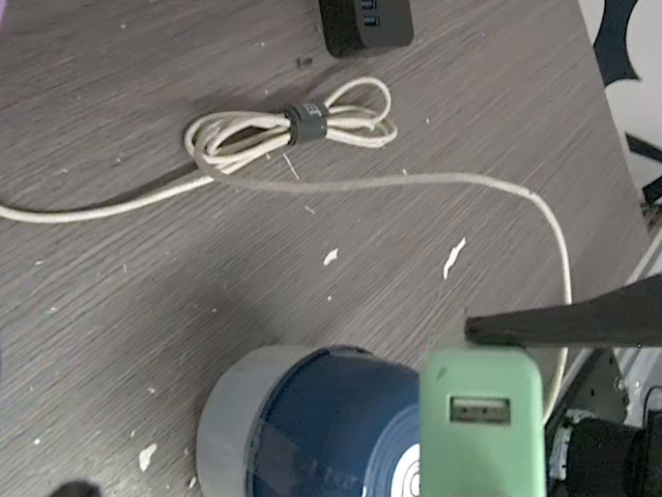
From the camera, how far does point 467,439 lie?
13.1 cm

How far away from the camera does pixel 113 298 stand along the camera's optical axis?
31.3 centimetres

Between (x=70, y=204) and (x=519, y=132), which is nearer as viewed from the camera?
(x=70, y=204)

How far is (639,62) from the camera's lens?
644mm

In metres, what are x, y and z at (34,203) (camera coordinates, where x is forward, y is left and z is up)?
(0.290, 0.126, 0.020)

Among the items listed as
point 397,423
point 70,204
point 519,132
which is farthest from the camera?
point 519,132

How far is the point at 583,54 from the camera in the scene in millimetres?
597

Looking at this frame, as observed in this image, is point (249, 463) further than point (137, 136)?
No

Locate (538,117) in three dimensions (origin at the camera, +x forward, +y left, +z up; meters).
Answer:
(0.544, -0.183, 0.109)

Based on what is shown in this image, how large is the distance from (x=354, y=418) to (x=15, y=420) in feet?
0.458

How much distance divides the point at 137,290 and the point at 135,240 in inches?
0.87

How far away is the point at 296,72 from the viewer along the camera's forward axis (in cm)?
37.7

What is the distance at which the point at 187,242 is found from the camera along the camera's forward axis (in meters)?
0.335

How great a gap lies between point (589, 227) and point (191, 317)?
406 mm

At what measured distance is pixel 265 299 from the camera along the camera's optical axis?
36.6 cm

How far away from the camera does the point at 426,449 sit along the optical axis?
0.438 feet

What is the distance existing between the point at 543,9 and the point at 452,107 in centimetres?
16.6

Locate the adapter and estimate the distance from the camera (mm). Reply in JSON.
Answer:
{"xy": [481, 461], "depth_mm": 131}
